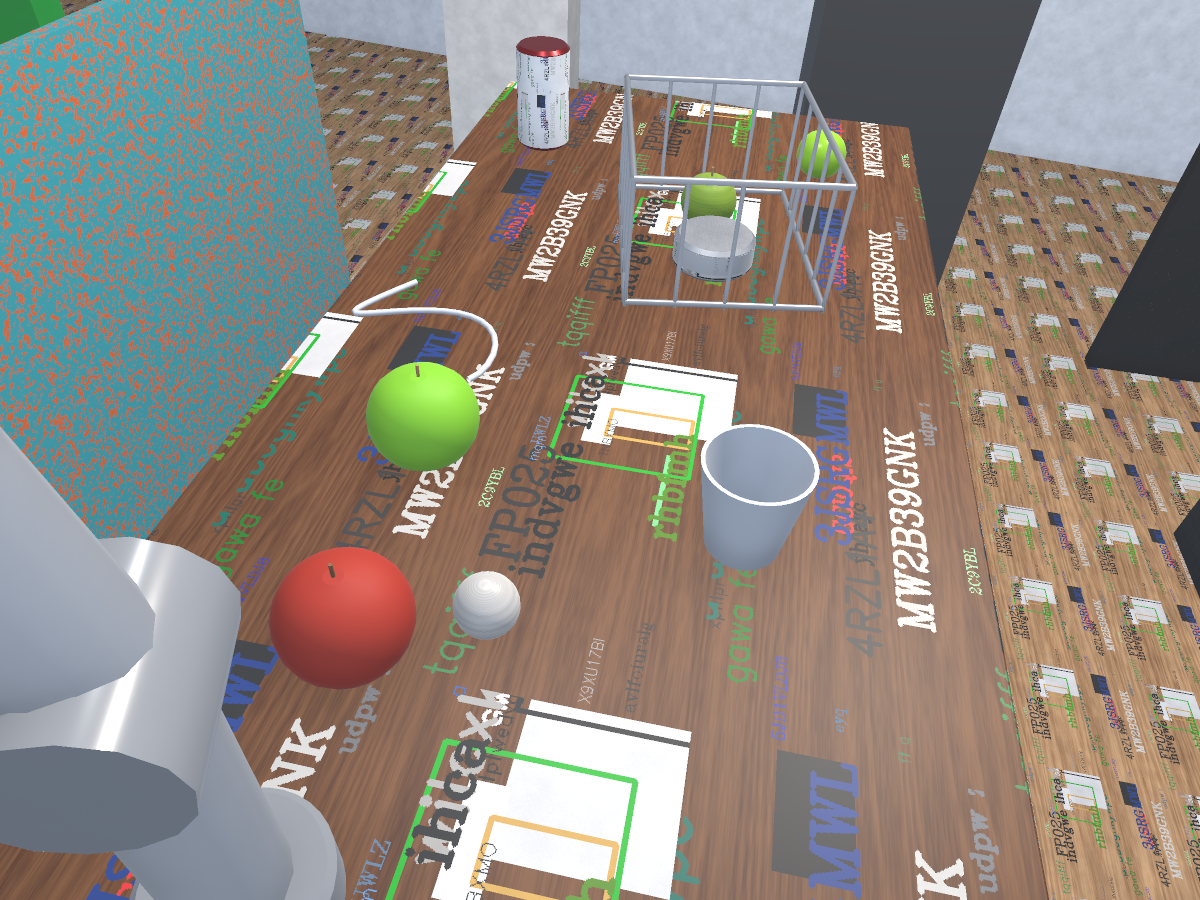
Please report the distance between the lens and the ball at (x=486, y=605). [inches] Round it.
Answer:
20
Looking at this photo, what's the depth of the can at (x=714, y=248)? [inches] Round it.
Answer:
34
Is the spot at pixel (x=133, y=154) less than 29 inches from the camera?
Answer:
no
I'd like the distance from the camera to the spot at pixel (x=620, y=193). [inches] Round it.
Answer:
38
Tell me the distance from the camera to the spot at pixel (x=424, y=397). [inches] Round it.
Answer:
24
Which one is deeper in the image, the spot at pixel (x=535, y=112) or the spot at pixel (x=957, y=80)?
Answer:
spot at pixel (x=957, y=80)
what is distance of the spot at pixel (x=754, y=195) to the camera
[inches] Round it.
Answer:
40
